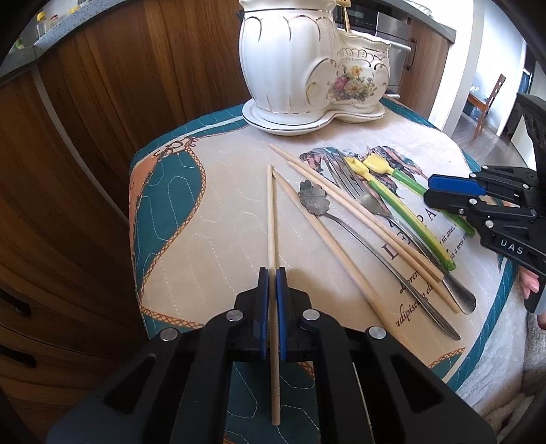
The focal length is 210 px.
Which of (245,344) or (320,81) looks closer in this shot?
(245,344)

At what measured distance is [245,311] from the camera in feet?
0.271

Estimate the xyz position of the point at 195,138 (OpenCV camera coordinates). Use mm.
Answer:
(-84, -95, 211)

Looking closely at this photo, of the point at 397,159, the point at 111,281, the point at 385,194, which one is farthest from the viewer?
the point at 111,281

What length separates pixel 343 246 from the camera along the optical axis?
0.140 meters

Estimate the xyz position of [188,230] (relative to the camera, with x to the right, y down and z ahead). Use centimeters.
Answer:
(-6.2, 0.4, 15.0)

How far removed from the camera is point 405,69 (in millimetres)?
519

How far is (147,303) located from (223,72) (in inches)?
18.14

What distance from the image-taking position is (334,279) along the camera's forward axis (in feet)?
0.418

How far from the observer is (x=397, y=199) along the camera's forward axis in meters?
0.155

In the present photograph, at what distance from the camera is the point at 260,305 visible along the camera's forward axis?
0.285 ft

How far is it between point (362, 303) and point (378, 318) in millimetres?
16

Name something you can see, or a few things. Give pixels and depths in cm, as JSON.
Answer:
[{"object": "pale wooden chopstick", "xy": [271, 212], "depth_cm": 15.7}]

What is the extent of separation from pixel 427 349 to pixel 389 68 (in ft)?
0.877

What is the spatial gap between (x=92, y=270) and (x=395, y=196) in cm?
48.0

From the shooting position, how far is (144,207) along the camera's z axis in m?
0.164

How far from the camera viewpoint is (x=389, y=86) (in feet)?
1.879
